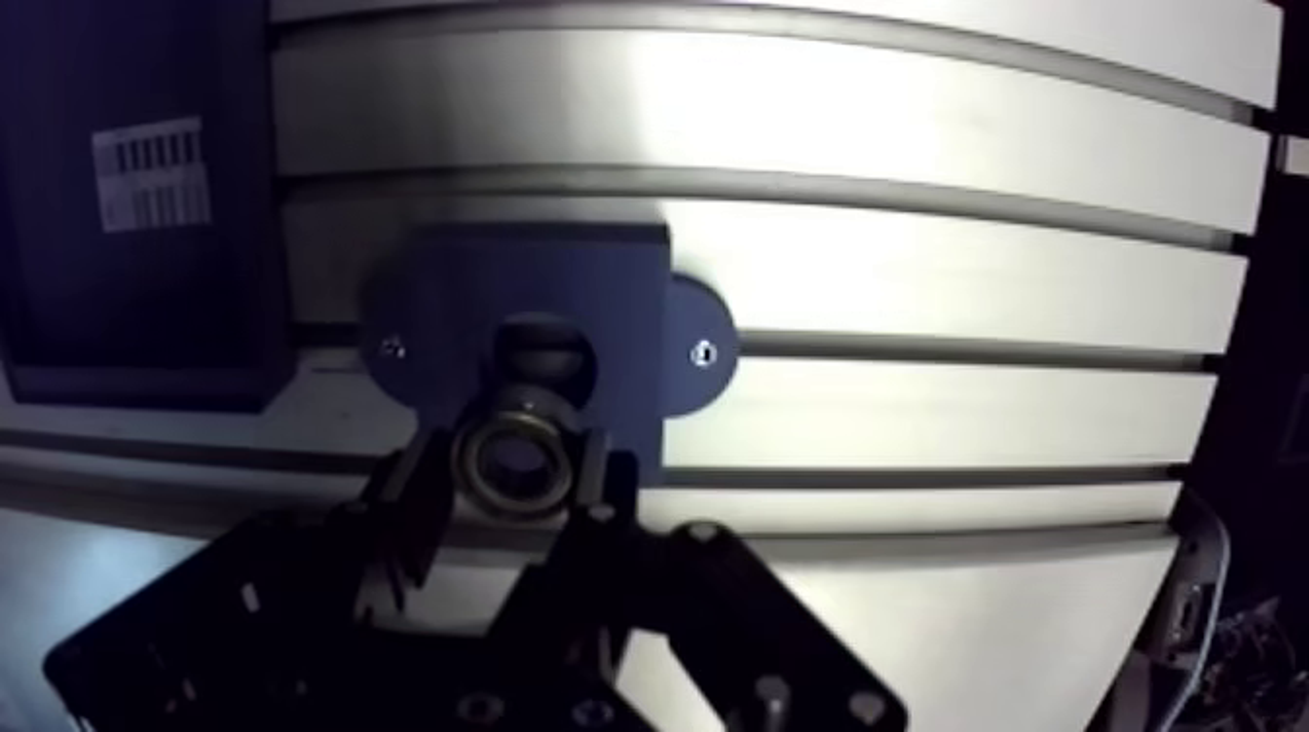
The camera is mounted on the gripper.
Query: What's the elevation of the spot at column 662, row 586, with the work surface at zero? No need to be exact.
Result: 0.12 meters.
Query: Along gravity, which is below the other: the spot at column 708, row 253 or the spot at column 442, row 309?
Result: The spot at column 708, row 253.
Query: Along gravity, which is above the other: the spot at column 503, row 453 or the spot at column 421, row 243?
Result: The spot at column 503, row 453.
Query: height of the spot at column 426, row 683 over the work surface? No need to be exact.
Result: 0.15 meters.
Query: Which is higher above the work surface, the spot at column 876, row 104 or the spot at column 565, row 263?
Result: The spot at column 565, row 263.
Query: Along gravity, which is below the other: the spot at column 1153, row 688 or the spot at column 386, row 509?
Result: The spot at column 1153, row 688.
